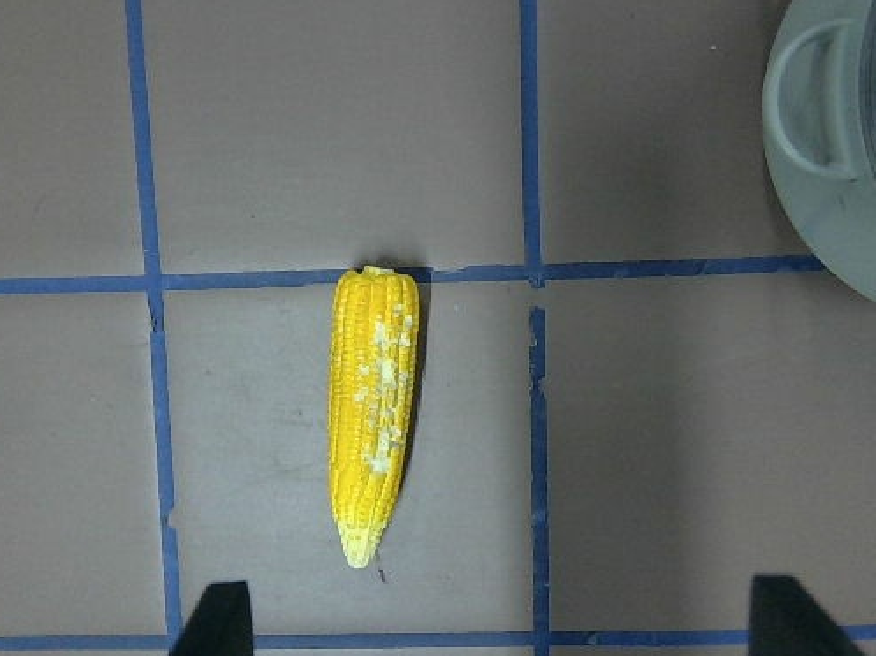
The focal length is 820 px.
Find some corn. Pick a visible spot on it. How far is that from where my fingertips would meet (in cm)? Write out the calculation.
Where the fingertips would meet: pixel (493, 598), depth ≈ 16.0 cm
Corn: pixel (377, 301), depth ≈ 46.3 cm
Forward = object depth − fingertip depth = 46.3 − 16.0 = 30.3 cm
Right of the fingertips ≈ -4.3 cm
Down from the fingertips ≈ -6.0 cm
Distance = √(forward² + right² + down²) = √(30.3² + (-4.3)² + (-6.0)²) = 31.2 cm
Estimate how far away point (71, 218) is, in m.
0.51
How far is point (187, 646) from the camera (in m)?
0.12
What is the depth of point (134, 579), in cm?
53.1
